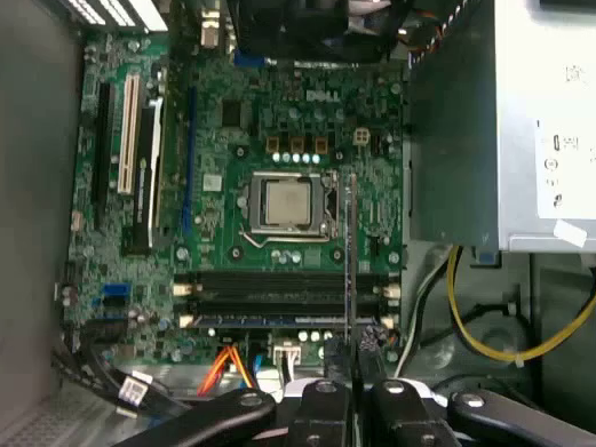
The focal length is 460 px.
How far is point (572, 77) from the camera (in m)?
0.227
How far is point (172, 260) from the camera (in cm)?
33.8
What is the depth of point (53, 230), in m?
0.318
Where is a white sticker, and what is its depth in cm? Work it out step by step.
Location: (578, 149)
Edges: (577, 118), (580, 219)
Span in the image = sqrt((580 - 577)^2 + (219 - 118)^2) = 101 px
Physical span: about 5.0 cm
Distance from the camera = focal length * physical span / span in the image = 460 * 5.0 / 101 = 22.8 cm
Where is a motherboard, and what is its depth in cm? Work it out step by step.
Location: (235, 189)
Edges: (73, 193), (402, 212)
Span in the image = sqrt((402 - 73)^2 + (212 - 193)^2) = 330 px
Physical span: about 25.1 cm
Distance from the camera = focal length * physical span / span in the image = 460 * 25.1 / 330 = 35.0 cm
